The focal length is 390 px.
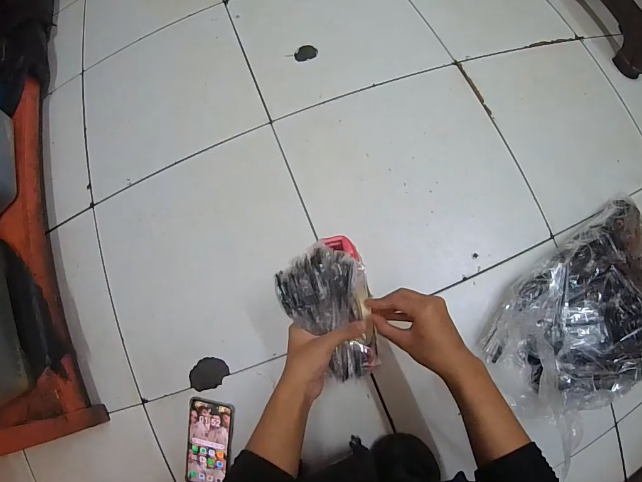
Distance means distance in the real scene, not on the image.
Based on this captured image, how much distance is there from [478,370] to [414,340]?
0.267ft

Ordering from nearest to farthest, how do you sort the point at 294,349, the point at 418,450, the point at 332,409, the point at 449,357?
the point at 449,357 < the point at 294,349 < the point at 418,450 < the point at 332,409

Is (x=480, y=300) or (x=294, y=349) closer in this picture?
(x=294, y=349)

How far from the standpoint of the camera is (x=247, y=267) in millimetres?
635

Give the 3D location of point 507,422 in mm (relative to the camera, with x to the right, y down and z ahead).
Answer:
(201, 195, 349)

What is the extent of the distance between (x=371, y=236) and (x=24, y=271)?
1.997 feet

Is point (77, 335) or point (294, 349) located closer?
point (294, 349)

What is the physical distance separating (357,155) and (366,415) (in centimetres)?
44.0

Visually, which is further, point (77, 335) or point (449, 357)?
point (77, 335)

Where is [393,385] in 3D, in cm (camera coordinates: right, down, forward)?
(11.5, 23.0, 58.0)

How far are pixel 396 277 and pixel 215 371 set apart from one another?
0.337 m

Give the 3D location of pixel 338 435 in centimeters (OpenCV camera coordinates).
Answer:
(2.7, 30.9, 56.0)

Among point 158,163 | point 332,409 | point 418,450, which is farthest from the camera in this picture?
point 158,163

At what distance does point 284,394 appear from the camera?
0.412 metres

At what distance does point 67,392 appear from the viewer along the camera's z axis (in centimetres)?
50.6

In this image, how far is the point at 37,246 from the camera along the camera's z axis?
57.8 cm

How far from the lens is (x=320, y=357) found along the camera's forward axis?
44.2 centimetres

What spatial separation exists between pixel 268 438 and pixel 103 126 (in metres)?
0.720

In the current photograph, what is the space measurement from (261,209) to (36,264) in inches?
17.06

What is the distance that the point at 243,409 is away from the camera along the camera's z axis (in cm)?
57.8

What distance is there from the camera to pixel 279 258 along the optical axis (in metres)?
0.635

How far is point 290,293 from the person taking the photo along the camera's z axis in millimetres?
451

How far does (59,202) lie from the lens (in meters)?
0.695
